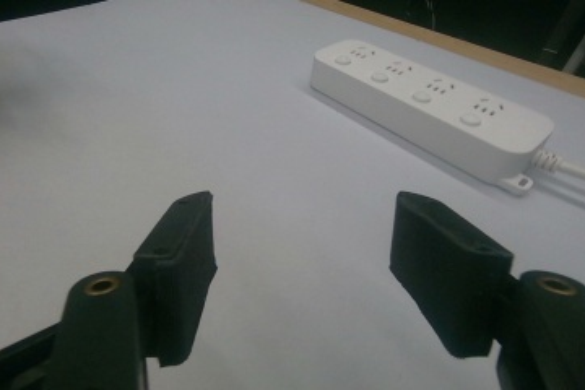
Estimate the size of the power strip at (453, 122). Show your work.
True size ≈ 18.8 cm
Edges: (314, 65), (534, 156)
Size in pixels = √((534 − 314)² + (156 − 65)²) = 238 px
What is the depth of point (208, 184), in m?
0.254
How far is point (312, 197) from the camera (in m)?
0.246
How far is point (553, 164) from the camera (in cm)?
24.4
